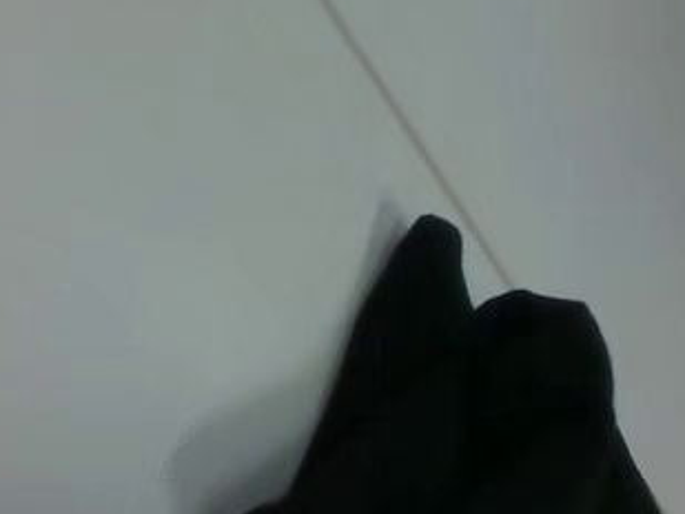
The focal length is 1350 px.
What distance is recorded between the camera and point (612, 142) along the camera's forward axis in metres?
0.511

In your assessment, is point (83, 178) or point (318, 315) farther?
point (318, 315)

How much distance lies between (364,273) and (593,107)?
8.92 inches

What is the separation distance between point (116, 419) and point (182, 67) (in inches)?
3.42

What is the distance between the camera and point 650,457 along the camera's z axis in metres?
0.420

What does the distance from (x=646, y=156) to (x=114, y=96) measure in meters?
0.338

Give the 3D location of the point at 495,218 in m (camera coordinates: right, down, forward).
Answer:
(0.042, -0.011, 0.383)

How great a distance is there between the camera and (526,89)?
0.449 meters

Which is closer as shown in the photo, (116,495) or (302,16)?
(116,495)

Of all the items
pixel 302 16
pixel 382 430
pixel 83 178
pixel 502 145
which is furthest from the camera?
pixel 502 145

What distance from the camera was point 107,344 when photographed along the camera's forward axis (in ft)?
0.712

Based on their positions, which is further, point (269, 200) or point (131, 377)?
point (269, 200)

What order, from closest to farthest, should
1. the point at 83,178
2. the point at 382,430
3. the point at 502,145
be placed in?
the point at 83,178 → the point at 382,430 → the point at 502,145

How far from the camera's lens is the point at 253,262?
0.267 m

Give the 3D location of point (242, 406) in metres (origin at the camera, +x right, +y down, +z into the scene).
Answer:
(-0.018, 0.027, 0.244)

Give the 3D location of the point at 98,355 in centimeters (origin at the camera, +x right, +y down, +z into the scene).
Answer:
(-3.9, 1.6, 21.4)

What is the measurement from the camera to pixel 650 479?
16.22 inches

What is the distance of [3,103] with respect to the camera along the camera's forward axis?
217 mm

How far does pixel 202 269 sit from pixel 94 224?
0.098ft

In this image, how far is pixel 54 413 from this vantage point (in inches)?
7.86

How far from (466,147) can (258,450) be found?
0.164m

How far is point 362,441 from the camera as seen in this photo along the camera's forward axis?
25.9 centimetres

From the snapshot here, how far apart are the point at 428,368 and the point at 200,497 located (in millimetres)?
88
